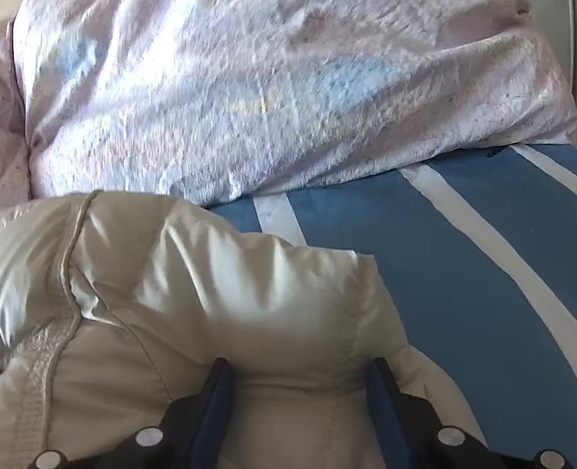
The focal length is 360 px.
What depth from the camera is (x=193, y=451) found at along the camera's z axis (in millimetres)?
68

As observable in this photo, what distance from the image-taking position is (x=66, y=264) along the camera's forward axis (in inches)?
4.58

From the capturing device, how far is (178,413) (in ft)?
0.27

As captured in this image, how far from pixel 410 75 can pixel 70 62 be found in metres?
0.31

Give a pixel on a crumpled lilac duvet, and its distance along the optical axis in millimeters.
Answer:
(276, 53), 245 millimeters

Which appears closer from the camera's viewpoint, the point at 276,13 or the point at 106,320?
the point at 106,320

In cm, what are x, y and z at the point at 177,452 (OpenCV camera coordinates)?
(-2.6, 4.9, 6.7)

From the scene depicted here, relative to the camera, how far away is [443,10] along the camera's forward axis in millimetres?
245

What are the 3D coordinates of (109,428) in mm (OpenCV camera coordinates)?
(-57, 58, 88)

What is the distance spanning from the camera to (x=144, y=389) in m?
0.10

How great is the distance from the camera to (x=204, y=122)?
0.27m

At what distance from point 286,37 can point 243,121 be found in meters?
0.07

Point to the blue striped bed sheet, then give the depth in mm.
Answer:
(535,313), 159 mm

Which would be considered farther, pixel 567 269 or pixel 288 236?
pixel 288 236

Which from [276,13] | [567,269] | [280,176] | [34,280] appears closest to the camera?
[34,280]

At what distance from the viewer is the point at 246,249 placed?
12.2 cm

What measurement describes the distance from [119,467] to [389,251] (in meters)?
0.20

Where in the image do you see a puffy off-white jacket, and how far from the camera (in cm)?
[218,285], 11.8 cm

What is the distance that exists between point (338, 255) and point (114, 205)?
92mm

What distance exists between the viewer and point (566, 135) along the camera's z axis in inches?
12.15
